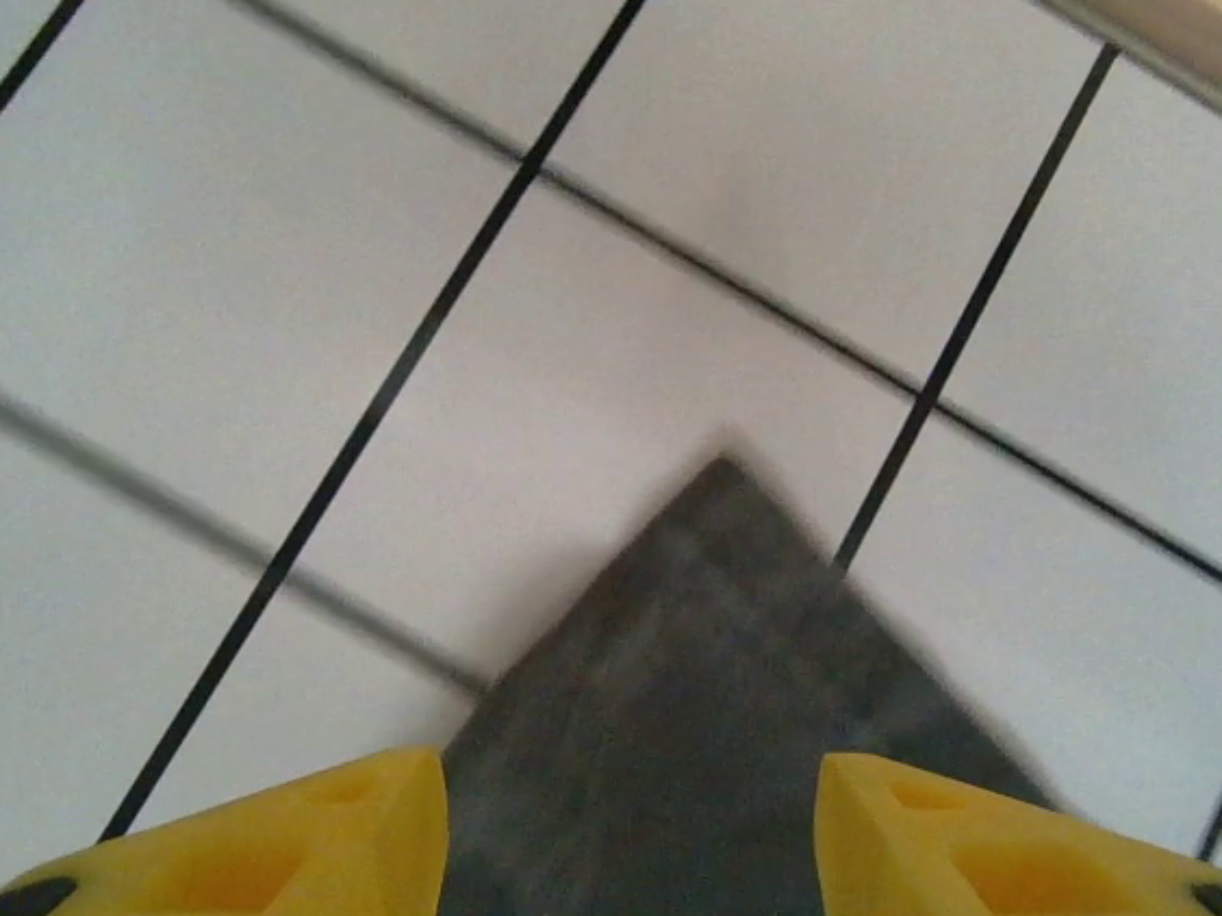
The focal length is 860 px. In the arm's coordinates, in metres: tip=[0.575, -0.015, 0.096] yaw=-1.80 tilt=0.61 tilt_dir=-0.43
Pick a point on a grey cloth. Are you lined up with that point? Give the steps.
Grey cloth: pixel (630, 778)
Spot straight below the gripper: (575, 704)
Gap right in the picture ~ 0.011 m
Gap up in the picture ~ -0.014 m
Picture right, in the arm's axes = (cos(yaw), sin(yaw)) = (cos(-1.80), sin(-1.80)) = (-0.227, -0.974)
Picture up, in the arm's axes = (-sin(yaw), cos(yaw)) = (0.974, -0.227)
Move = gap right * picture right + gap up * picture up = 0.011 * (-0.227, -0.974) + (-0.014) * (0.974, -0.227) = (-0.016, -0.008) m
Target = tip + move = (0.575, -0.015) + (-0.016, -0.008) = (0.559, -0.023) m
Distance to move = sqrt((-0.016)**2 + (-0.008)**2) = 0.018 m
Lined up (within 0.02 m)? 0.018 < 0.02, so yes
